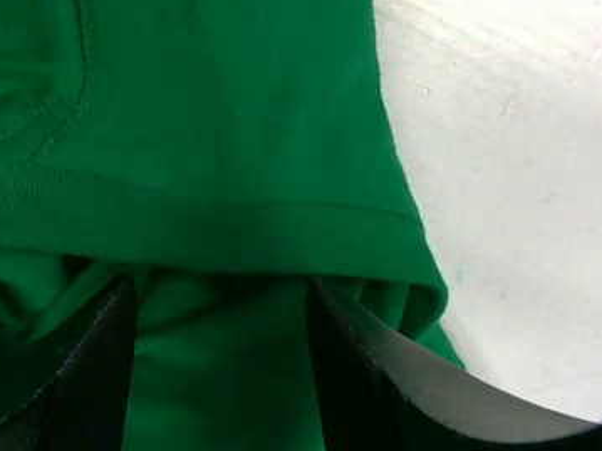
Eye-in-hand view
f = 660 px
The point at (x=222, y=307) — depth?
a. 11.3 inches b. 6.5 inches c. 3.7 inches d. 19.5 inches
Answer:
b. 6.5 inches
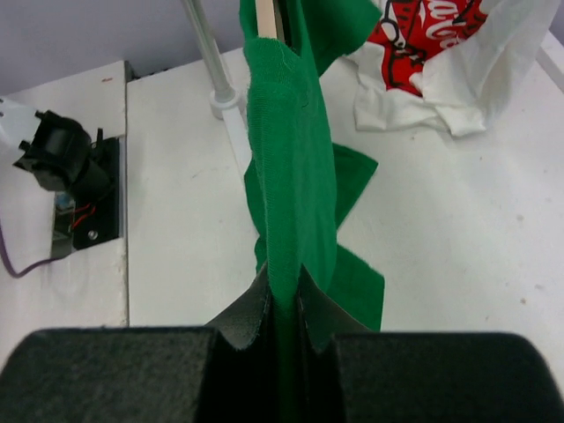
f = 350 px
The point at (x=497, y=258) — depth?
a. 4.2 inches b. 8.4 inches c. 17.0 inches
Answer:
c. 17.0 inches
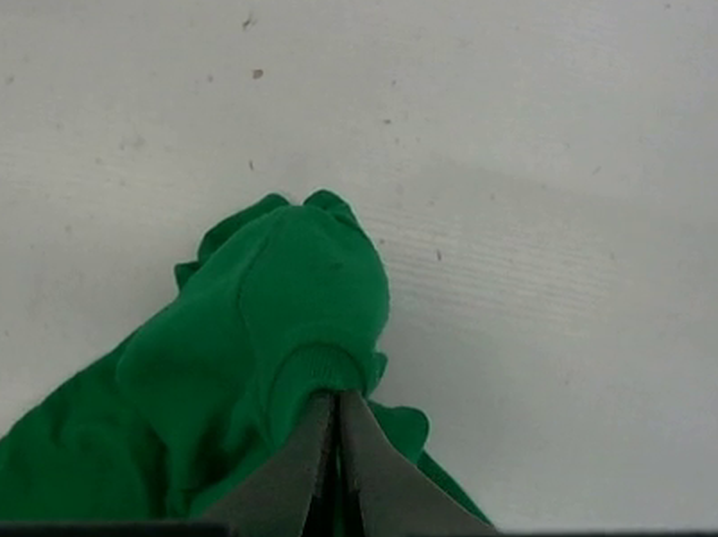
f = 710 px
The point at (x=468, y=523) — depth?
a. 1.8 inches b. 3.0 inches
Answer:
b. 3.0 inches
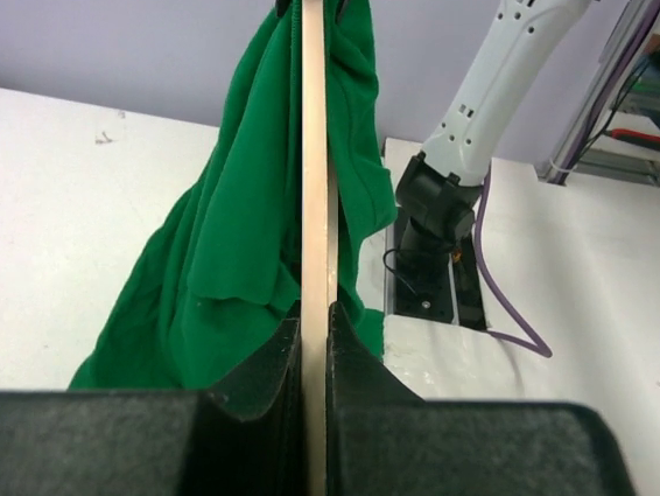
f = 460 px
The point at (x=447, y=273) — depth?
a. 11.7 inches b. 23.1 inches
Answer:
b. 23.1 inches
